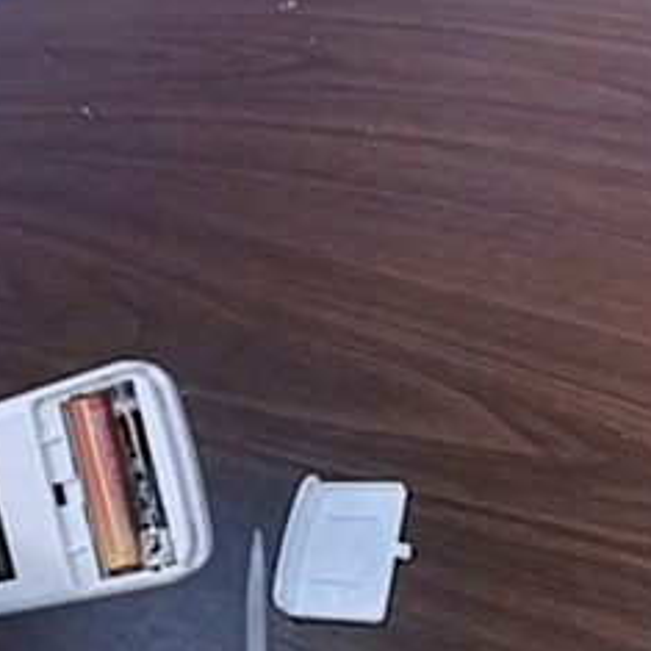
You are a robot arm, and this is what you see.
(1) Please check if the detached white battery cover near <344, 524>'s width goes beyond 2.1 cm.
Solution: Yes.
